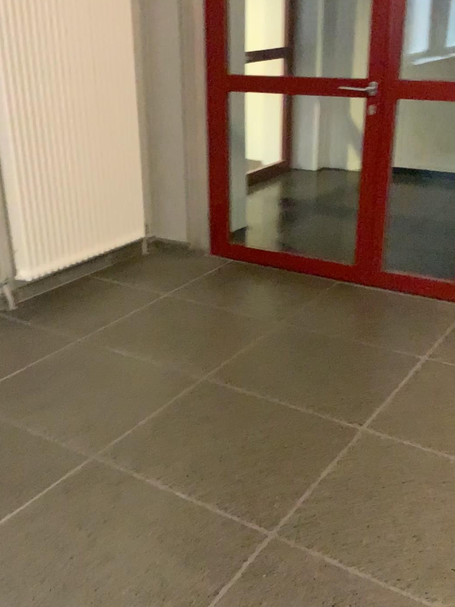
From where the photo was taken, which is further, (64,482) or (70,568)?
(64,482)

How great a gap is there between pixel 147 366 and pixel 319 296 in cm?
117

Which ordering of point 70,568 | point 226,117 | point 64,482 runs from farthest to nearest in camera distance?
point 226,117 > point 64,482 > point 70,568

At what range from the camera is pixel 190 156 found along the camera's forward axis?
4.37 m

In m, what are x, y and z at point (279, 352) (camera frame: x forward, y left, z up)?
(3.22, -0.24, -0.22)

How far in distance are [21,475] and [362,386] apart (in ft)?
4.55

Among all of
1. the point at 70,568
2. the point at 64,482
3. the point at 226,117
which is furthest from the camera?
the point at 226,117

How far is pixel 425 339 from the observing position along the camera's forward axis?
3.32m

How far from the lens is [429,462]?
2.42m

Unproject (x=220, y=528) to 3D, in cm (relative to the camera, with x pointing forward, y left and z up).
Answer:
(212, 2, -67)

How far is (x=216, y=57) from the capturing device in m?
4.03

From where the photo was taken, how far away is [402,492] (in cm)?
228

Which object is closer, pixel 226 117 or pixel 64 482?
pixel 64 482

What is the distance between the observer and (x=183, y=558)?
201 centimetres

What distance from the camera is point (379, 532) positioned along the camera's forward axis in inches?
83.0

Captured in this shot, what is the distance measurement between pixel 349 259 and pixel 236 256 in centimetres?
68

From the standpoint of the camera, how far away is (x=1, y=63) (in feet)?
10.8

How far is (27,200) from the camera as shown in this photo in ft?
11.9

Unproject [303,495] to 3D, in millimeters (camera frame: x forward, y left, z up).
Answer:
(2268, -241, -613)

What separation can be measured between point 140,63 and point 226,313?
1.61 m

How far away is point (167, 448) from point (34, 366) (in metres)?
0.91

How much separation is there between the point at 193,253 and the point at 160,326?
109 centimetres
